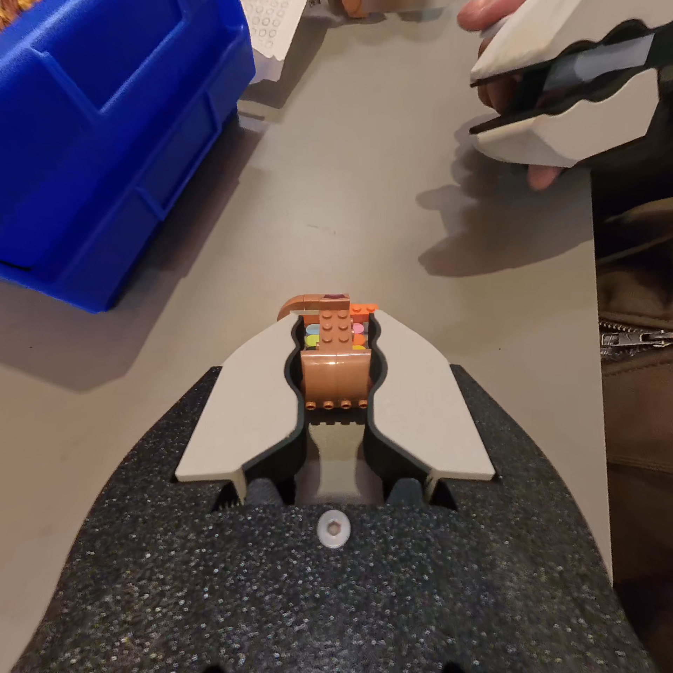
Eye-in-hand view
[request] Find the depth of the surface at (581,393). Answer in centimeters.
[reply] Around 16.3 cm.
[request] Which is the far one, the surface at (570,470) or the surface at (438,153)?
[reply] The surface at (438,153).
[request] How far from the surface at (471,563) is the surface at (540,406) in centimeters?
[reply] Around 14.8 cm.
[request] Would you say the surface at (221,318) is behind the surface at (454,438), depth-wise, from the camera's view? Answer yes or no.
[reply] Yes.
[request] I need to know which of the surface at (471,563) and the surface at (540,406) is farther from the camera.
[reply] The surface at (540,406).
